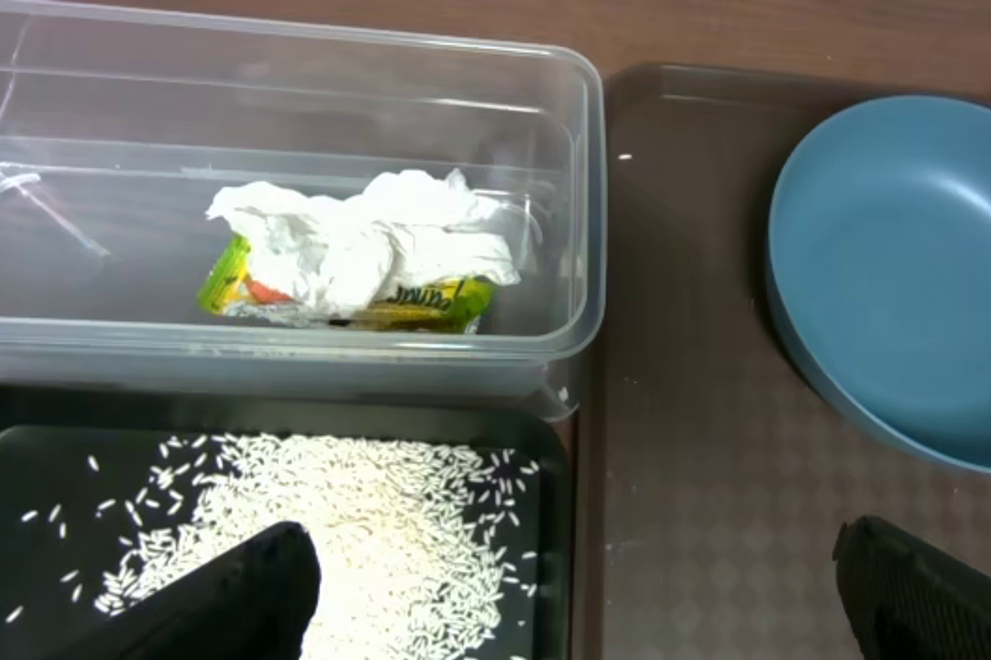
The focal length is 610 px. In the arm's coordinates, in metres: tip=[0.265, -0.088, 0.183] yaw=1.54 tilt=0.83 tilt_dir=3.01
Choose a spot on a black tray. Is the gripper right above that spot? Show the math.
Black tray: pixel (109, 427)
Spot straight below the gripper: (520, 564)
Gap right in the image ≈ -0.188 m
Gap up in the image ≈ 0.054 m
Image right, in the arm's axes = (cos(yaw), sin(yaw)) = (cos(1.54), sin(1.54)) = (0.031, 1.000)
Image up, in the arm's axes = (-sin(yaw), cos(yaw)) = (-1.000, 0.031)
Move = gap right * image right + gap up * image up = -0.188 * (0.031, 1.000) + 0.054 * (-1.000, 0.031) = (-0.060, -0.186) m
Goal = tip + move = (0.265, -0.088) + (-0.060, -0.186) = (0.205, -0.274) m
Distance to move = sqrt((-0.060)^2 + (-0.186)^2) = 0.195 m
Lined up (within 0.02 m)? 0.195 >= 0.02, so no
